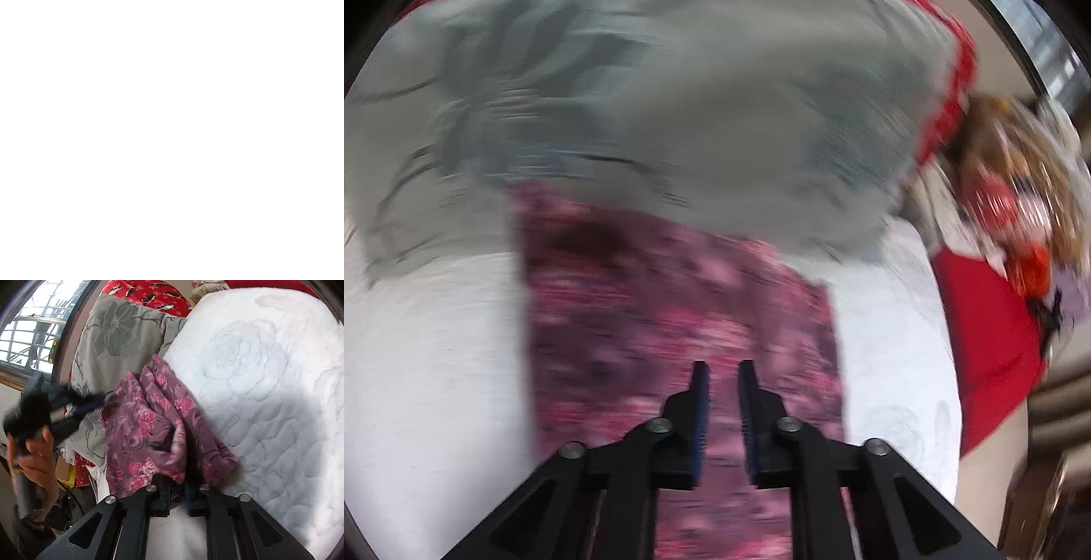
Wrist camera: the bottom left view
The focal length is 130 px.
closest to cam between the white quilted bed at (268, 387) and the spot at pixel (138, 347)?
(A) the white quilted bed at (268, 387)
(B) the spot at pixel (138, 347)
A
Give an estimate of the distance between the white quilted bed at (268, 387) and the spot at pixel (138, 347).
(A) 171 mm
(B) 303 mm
B
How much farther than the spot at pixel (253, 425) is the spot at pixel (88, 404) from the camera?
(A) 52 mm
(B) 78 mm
B
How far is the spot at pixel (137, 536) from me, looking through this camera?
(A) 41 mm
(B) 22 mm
A
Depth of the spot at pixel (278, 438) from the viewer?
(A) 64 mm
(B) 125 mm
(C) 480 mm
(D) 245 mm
A
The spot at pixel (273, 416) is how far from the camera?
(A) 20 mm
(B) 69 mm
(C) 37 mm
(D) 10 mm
B
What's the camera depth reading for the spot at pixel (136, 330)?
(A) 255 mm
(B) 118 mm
A
